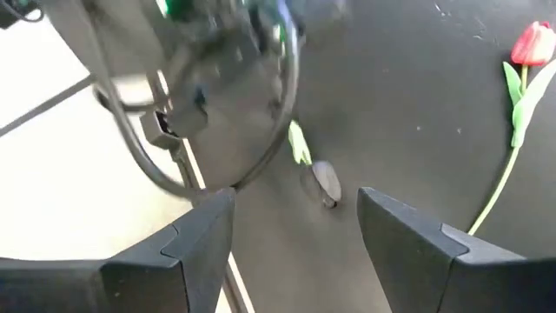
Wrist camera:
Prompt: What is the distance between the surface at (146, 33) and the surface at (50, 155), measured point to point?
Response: 21 in.

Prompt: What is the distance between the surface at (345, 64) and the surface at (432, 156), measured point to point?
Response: 7 in.

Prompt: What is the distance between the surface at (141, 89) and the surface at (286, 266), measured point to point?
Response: 15 in.

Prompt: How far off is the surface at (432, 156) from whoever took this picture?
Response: 13 in.

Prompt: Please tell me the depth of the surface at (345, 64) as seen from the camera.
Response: 16 in.

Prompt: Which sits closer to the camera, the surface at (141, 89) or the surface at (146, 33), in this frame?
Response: The surface at (146, 33).

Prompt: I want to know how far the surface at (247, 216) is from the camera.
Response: 15 in.

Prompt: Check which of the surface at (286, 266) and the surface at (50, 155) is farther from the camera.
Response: The surface at (50, 155).

